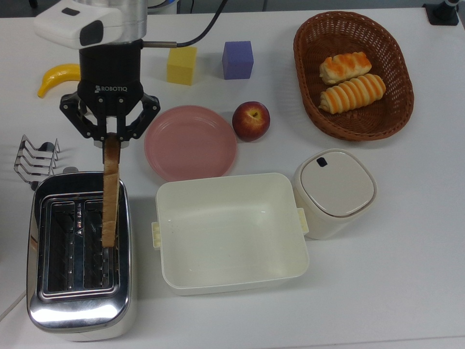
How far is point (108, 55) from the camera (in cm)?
49.2
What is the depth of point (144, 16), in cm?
48.8
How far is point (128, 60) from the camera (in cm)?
50.4
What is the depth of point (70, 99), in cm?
55.0
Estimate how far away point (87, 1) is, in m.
0.456
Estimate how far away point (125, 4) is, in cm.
45.9
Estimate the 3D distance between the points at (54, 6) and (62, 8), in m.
0.012
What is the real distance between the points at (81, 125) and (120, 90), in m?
0.071
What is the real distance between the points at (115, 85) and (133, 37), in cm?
6.1
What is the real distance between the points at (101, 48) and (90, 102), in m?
0.081
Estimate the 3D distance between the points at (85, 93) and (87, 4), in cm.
11.8
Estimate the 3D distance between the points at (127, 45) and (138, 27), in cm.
3.8
